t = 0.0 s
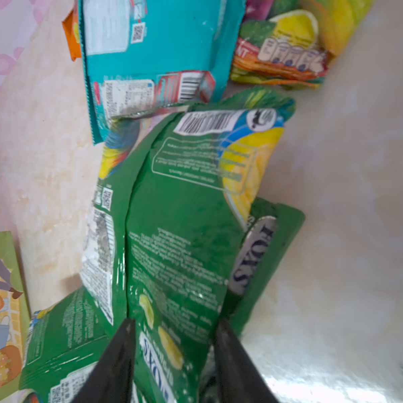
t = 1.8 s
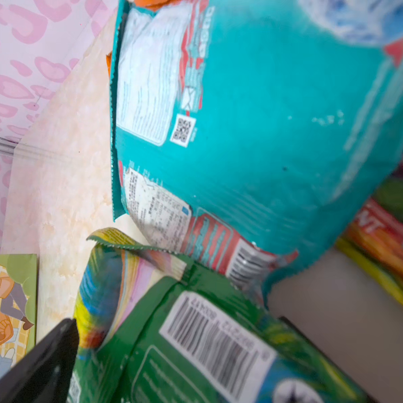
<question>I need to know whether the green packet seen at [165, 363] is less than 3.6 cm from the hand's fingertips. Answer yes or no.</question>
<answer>Yes</answer>
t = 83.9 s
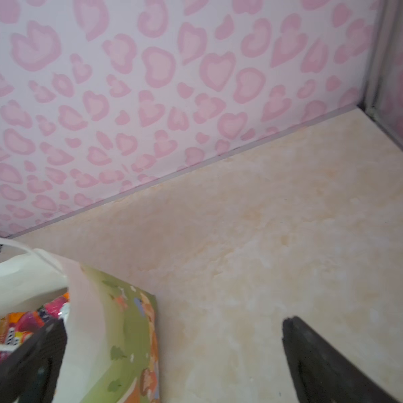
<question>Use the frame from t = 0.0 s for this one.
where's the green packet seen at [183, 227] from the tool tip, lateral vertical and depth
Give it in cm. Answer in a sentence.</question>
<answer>You'd move 0.5 cm to the right, 4.0 cm up and 1.3 cm forward.</answer>
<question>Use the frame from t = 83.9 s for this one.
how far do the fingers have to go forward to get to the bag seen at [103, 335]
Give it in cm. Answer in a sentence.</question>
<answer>The bag seen at [103, 335] is 9.0 cm ahead.</answer>
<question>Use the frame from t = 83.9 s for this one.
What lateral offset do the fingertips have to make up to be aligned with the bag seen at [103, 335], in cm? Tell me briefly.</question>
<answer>7.0 cm to the left, approximately.</answer>
